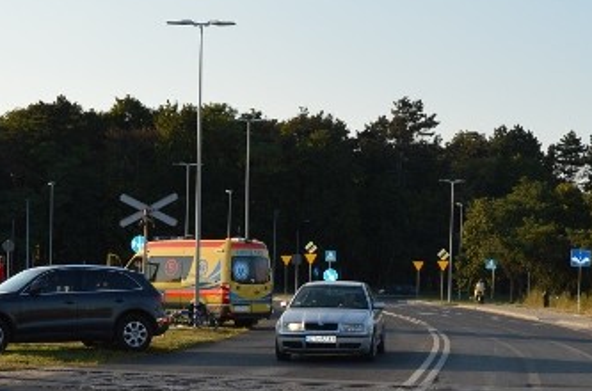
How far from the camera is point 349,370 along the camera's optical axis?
23.3 meters

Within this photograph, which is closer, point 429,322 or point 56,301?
point 56,301

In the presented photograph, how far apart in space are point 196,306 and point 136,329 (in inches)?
423

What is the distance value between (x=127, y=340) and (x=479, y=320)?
94.6ft

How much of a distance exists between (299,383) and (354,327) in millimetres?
4629

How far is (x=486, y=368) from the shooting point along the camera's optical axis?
24290mm

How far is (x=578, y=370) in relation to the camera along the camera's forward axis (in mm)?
24501

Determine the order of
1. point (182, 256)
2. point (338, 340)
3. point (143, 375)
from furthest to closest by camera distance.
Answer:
point (182, 256) → point (338, 340) → point (143, 375)

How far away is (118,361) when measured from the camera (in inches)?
945

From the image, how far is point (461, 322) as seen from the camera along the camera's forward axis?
49625 millimetres

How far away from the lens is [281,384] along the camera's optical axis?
2000 centimetres

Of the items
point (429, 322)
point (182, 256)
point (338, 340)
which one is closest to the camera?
point (338, 340)

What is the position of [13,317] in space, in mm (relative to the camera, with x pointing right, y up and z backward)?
(-5194, -2237, -24747)

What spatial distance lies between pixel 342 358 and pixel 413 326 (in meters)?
17.8

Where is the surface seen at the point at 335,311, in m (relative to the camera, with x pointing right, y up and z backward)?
(0.73, -2.17, -25.30)

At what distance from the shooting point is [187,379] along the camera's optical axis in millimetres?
20533

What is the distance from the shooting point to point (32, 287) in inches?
988

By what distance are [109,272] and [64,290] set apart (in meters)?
1.02

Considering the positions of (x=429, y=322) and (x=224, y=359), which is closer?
(x=224, y=359)

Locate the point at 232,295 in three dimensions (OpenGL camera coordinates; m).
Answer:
(-1.82, -2.85, -38.52)

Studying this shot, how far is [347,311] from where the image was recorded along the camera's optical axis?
83.1 ft

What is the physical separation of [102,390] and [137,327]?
760cm
